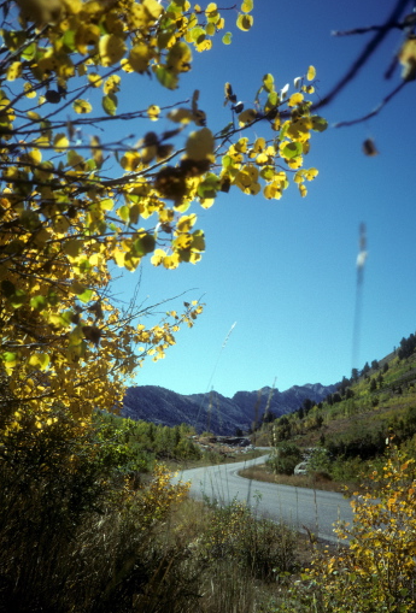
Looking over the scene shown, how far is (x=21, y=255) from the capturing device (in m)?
1.42

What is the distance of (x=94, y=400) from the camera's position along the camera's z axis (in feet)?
11.3

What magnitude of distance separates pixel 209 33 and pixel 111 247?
3.53 ft

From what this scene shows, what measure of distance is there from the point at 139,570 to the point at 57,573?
431 mm

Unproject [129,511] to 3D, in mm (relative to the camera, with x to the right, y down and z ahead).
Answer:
(-843, 2203, 4094)

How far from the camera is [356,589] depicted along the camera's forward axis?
2.90m

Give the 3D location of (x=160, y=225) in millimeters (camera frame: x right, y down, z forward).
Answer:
(-162, -274, 1356)

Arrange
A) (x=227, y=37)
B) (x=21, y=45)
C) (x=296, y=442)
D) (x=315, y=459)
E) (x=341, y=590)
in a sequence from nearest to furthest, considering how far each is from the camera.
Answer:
1. (x=21, y=45)
2. (x=227, y=37)
3. (x=341, y=590)
4. (x=315, y=459)
5. (x=296, y=442)

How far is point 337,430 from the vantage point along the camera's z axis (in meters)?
28.8

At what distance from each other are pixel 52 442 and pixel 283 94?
112 inches

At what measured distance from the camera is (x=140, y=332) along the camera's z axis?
3706mm

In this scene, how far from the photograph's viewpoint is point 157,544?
9.57 ft

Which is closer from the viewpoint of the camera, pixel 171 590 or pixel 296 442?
pixel 171 590

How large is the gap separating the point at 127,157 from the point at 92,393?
8.38 feet

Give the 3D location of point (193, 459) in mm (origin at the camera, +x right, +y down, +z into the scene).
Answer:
(-212, 2219, 5578)

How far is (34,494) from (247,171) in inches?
103

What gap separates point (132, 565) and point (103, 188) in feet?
6.29

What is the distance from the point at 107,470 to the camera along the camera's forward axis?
492cm

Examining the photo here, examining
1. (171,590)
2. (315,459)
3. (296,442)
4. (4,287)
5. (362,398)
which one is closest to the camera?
(4,287)

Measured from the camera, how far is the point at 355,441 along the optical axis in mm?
21680

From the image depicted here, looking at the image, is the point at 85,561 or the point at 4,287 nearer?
the point at 4,287

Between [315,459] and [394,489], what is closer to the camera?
[394,489]

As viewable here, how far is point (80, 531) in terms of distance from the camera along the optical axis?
106 inches
